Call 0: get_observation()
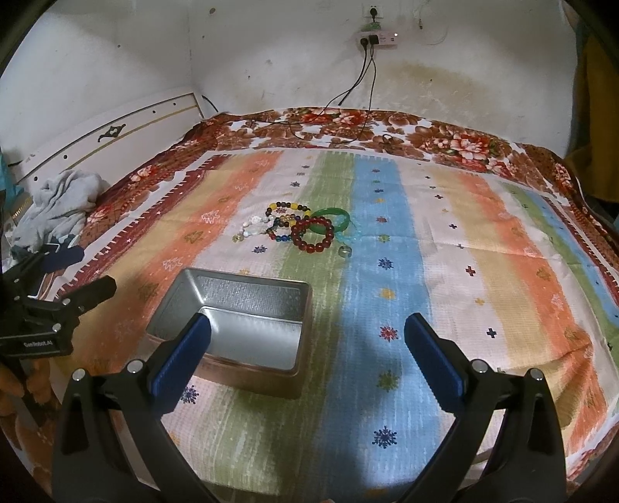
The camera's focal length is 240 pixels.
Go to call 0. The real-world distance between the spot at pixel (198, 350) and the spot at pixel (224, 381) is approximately 133 millimetres.
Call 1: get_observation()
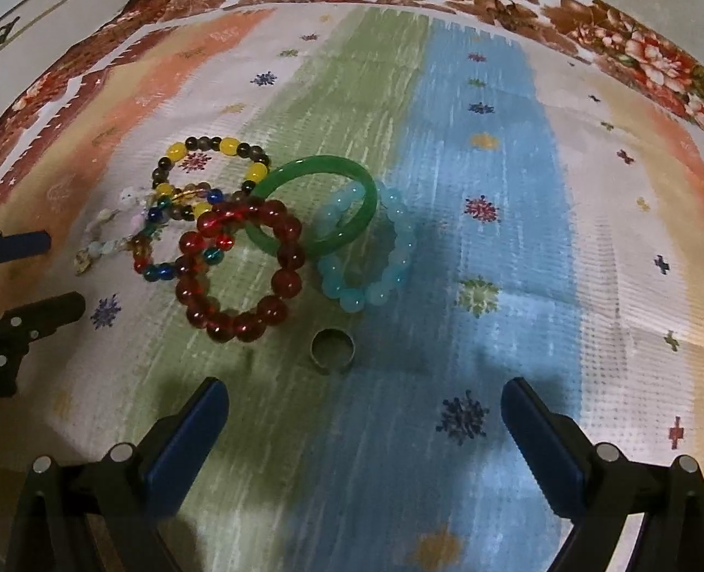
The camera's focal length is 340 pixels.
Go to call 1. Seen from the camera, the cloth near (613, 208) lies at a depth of 181 millimetres.
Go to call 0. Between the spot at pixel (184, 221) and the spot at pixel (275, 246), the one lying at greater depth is the spot at pixel (184, 221).
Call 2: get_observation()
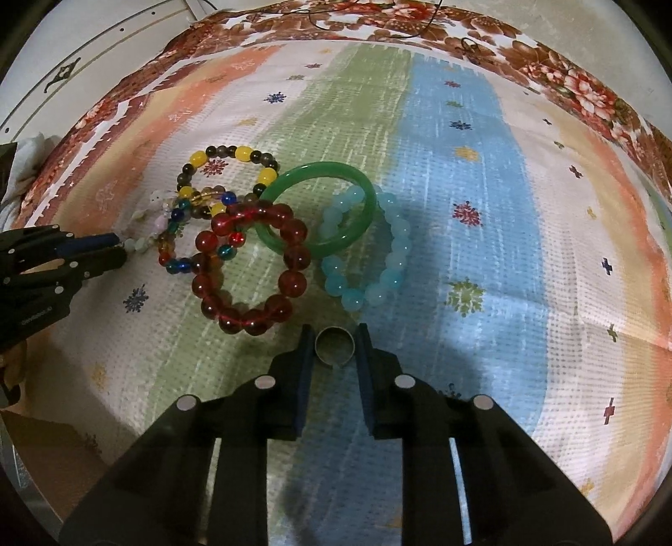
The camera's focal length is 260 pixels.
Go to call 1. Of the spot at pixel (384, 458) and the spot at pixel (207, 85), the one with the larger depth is the spot at pixel (207, 85).
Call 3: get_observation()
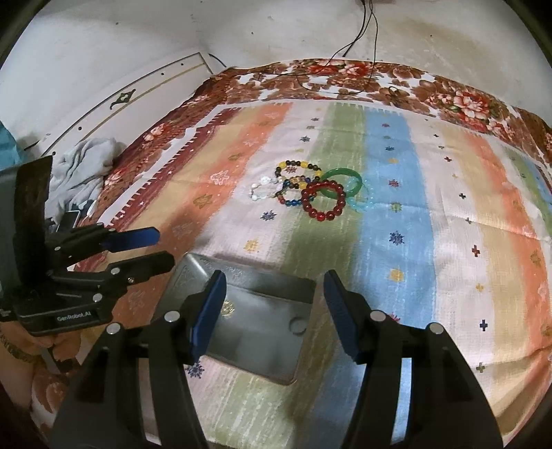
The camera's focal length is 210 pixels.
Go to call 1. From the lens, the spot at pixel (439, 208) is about 180 millimetres away.
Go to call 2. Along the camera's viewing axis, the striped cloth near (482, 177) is 162 millimetres out.
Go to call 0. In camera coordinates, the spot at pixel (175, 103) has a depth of 895 millimetres.
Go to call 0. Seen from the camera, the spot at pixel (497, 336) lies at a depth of 217 millimetres.
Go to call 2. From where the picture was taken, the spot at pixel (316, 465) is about 90 millimetres away.
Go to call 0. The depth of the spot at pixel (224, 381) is 191 millimetres.
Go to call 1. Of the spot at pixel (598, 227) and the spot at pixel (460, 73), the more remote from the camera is the spot at pixel (460, 73).
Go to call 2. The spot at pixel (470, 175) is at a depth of 163 millimetres.
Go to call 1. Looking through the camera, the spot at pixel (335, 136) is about 210 millimetres away.
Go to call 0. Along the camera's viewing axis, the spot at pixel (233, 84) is 991 millimetres out.
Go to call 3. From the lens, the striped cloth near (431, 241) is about 240 millimetres away.
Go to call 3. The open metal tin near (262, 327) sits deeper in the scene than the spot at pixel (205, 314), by 133 millimetres.
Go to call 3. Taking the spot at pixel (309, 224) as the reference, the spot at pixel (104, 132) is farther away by 287 millimetres.
